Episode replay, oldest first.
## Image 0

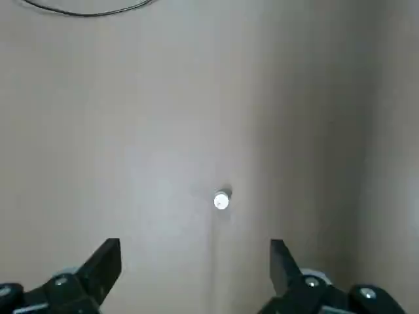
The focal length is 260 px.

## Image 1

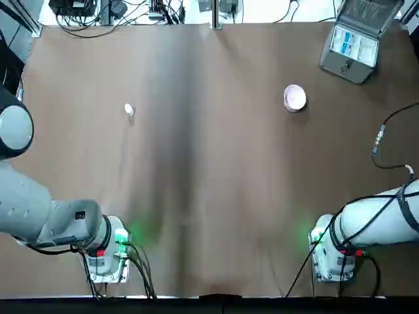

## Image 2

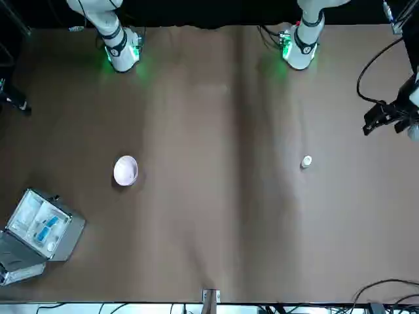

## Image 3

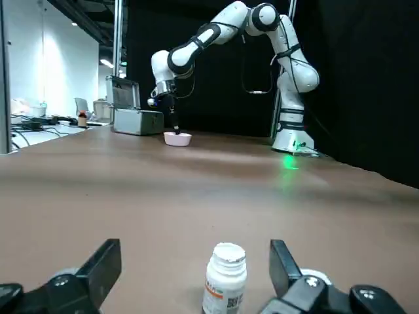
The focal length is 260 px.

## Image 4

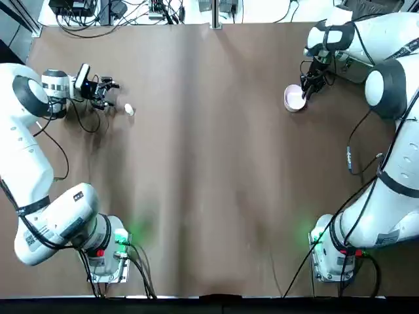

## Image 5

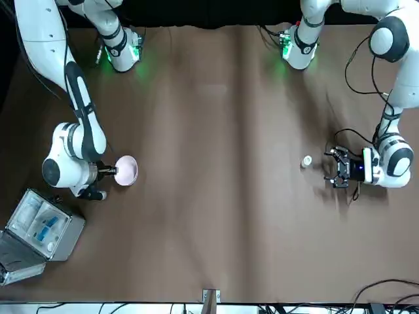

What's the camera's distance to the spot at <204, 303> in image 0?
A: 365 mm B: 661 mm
B
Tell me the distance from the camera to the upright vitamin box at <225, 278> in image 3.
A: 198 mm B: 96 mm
A
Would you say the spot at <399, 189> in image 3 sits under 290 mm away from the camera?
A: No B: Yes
A
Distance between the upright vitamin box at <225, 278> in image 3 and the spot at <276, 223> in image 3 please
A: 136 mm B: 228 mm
B
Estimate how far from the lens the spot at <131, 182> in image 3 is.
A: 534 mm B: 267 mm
A
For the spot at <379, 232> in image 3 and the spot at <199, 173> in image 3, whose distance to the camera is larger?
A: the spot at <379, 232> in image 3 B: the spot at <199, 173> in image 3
B
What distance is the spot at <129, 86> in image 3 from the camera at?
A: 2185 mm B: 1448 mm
B
